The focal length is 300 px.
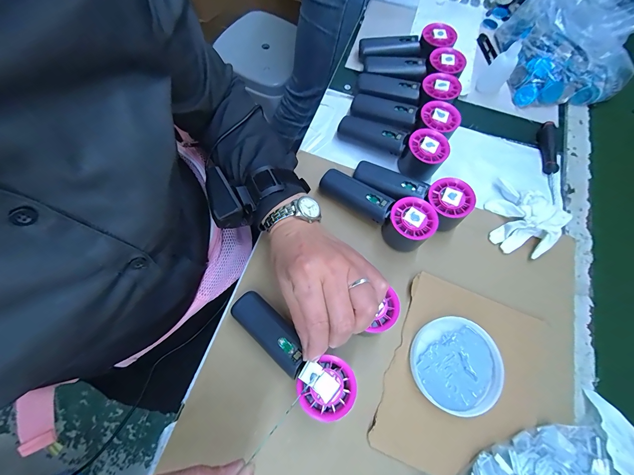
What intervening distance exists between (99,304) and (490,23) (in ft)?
2.618

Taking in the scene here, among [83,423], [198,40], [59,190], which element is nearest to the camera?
[59,190]

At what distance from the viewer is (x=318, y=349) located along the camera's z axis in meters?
0.258

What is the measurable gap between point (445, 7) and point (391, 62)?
261mm

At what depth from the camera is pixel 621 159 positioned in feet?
1.901

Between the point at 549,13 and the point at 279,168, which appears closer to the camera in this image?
the point at 279,168

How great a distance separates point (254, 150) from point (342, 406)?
27.8 centimetres

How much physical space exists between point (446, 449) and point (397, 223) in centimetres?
25.1

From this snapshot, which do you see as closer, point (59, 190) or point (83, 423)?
point (59, 190)

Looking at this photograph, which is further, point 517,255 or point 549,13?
point 549,13

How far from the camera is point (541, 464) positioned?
301 millimetres

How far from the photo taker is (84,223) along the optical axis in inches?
7.38

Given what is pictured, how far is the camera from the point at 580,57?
0.508 metres

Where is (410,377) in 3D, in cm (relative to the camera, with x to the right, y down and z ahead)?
(10.7, 16.0, 33.9)

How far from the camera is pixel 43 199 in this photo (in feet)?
0.546

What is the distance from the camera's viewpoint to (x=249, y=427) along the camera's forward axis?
1.019 feet

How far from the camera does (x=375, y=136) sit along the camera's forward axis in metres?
0.429

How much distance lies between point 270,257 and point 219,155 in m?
0.136

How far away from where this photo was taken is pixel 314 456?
0.321m

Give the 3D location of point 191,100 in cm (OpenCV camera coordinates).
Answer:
(-12.6, -13.7, 29.7)

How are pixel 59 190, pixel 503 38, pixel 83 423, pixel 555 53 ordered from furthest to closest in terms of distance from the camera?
pixel 83 423 → pixel 503 38 → pixel 555 53 → pixel 59 190

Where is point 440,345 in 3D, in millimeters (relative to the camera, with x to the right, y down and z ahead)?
(145, 127, 349)

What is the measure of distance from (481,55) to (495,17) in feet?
0.402
